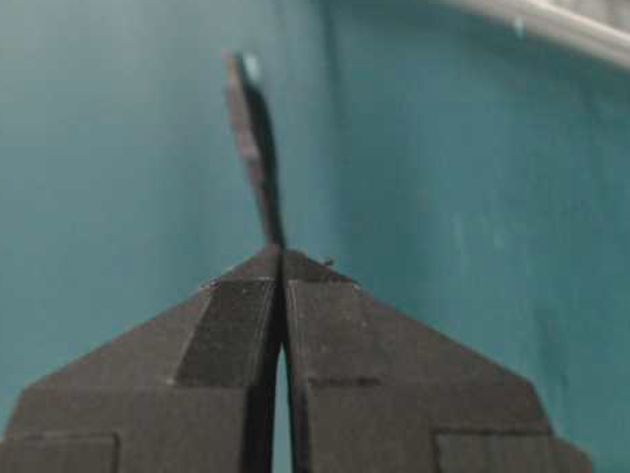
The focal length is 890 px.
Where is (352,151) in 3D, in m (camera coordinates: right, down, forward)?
(0.013, -0.030, 0.317)

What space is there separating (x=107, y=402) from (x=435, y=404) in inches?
1.15

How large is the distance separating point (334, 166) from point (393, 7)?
6.0 centimetres

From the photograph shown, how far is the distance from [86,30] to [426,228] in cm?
14.7

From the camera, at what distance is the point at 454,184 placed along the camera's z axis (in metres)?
0.31

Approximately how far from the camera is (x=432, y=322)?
314 mm

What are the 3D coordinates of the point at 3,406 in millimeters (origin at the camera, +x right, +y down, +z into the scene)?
(-121, 66, 340)

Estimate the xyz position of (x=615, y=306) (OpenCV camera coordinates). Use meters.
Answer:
(0.103, 0.024, 0.307)

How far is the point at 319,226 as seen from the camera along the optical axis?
31.9 centimetres

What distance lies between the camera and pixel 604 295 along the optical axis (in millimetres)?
307

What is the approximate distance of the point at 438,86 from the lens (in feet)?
1.03

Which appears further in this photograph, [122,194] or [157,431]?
[122,194]

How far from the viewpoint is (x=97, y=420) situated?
7.5 cm

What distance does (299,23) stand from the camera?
1.050 feet

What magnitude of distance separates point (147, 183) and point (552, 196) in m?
0.14

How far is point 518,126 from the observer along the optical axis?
1.017 feet

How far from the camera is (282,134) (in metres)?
0.32

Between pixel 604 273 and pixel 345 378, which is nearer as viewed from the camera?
pixel 345 378

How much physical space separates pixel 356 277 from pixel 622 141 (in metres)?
0.10

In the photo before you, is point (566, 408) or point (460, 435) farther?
point (566, 408)

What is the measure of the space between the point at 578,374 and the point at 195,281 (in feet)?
0.46
